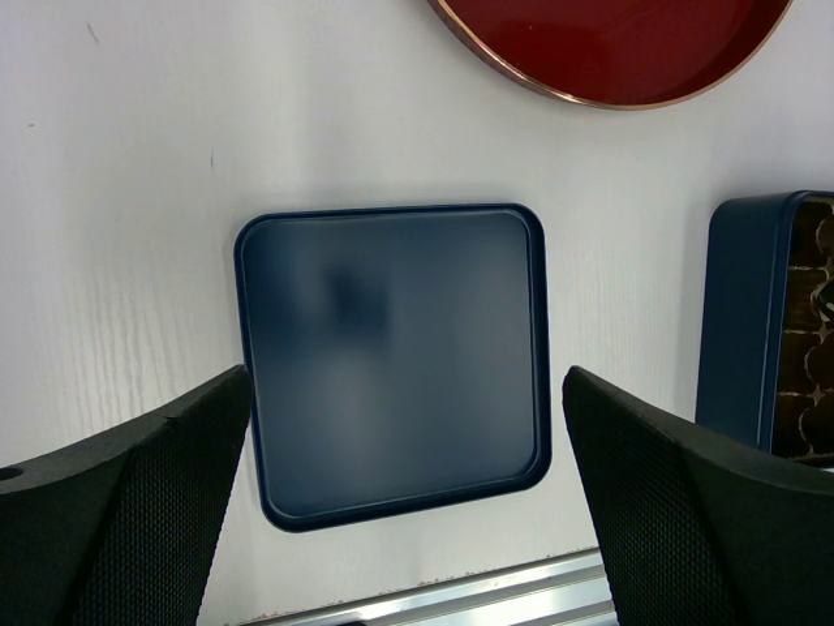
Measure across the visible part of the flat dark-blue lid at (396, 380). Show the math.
Physical size ≈ 18.8 cm
Endpoints: (387, 209), (403, 511)
Size in the image = √((403 − 387)² + (511 − 209)²) = 302 px
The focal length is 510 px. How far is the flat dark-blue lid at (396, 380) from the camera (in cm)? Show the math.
Distance = focal length × physical size ÷ size in the image = 510 × 18.8 ÷ 302 = 31.7 cm
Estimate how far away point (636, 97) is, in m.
0.33
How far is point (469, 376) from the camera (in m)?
0.33
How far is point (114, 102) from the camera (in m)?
0.26
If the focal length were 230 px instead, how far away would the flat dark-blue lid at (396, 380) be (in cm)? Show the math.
Distance = focal length × physical size ÷ size in the image = 230 × 18.8 ÷ 302 = 14.3 cm
